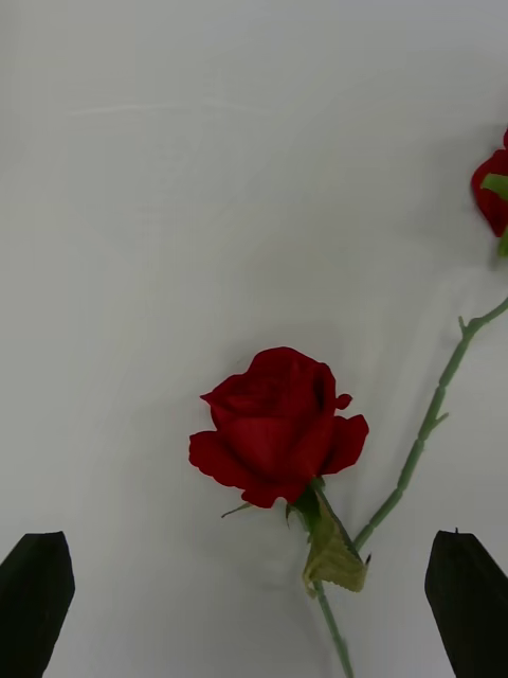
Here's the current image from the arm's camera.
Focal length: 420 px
**At what distance from the camera does the point at (195, 397) appear?**
I'd say 9.7 inches.

**Need depth of the point at (61, 584) from the camera.**
Roughly 3.9 inches.

**I want to know how far the point at (259, 11) is from the camera.**
Its depth is about 9.2 inches.

**Compute the depth of the point at (182, 295) in camera coordinates.**
Around 9.5 inches.

**At what distance from the camera does the point at (70, 489) appear?**
Its depth is about 9.5 inches.

**Quick one: depth of the point at (228, 602)?**
10.2 inches.

